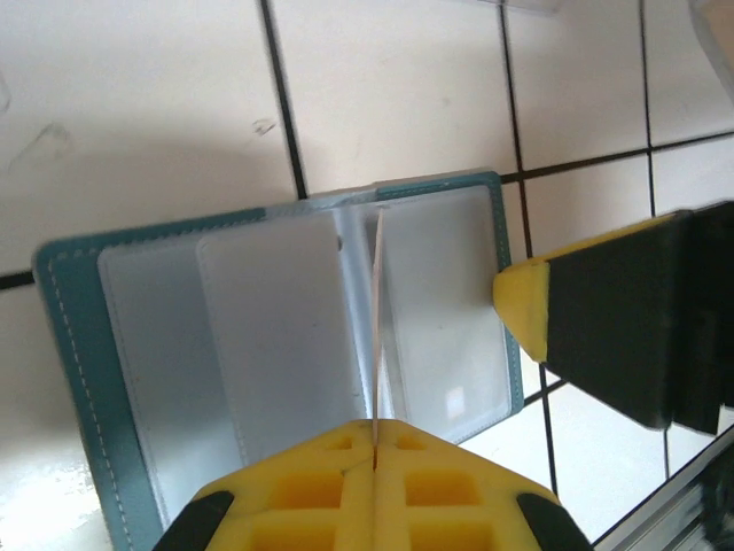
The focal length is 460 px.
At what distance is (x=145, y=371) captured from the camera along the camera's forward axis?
0.12 metres

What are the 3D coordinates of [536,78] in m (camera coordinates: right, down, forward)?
(0.073, -0.085, 0.192)

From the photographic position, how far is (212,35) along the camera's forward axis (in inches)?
5.01

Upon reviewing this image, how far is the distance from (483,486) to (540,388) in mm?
160

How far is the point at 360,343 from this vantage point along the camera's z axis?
15.3 cm

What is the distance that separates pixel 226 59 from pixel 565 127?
151mm

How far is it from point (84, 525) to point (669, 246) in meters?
0.17

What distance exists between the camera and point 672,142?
25.0 centimetres

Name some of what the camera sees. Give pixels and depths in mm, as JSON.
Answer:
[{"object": "thin white credit card", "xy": [376, 310], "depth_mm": 154}]

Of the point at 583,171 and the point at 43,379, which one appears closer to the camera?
the point at 43,379

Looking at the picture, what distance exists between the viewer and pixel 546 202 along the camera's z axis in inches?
7.95

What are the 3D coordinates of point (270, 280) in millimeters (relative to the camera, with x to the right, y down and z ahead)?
(-29, 1, 139)

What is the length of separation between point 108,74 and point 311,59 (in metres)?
0.06

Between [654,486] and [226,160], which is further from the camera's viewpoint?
[654,486]

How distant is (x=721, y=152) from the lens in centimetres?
27.8

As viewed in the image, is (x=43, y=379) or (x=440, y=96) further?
(x=440, y=96)

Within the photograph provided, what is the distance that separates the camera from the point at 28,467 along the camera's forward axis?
0.374 feet

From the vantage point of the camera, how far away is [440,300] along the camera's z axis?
171 mm
